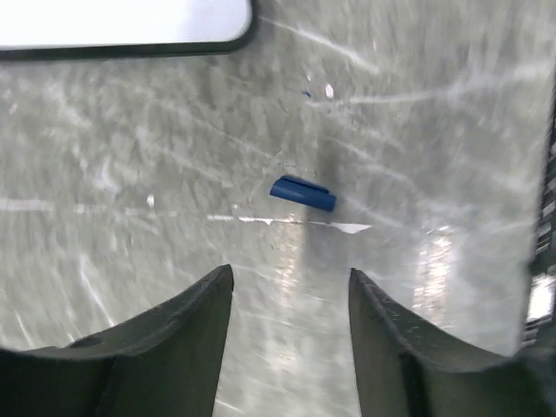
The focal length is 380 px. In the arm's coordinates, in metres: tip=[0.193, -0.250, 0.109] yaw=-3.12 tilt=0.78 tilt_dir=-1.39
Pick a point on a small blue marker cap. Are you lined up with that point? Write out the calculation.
Small blue marker cap: at (289, 187)
Where the gripper would land if lowered vertically: (322, 242)
Gap right in the image ≈ -0.020 m
Gap up in the image ≈ 0.035 m
Image right, in the arm's axes = (cos(yaw), sin(yaw)) = (cos(-3.12), sin(-3.12)) = (-1.000, -0.022)
Image up, in the arm's axes = (-sin(yaw), cos(yaw)) = (0.022, -1.000)
Move = gap right × image right + gap up × image up = -0.020 × (-1.000, -0.022) + 0.035 × (0.022, -1.000) = (0.021, -0.035) m
Goal = tip + move = (0.193, -0.250) + (0.021, -0.035) = (0.214, -0.285) m
Length of the move = √(0.021² + (-0.035)²) = 0.041 m
Lined up (within 0.02 m)? 0.041 ≥ 0.02, so no
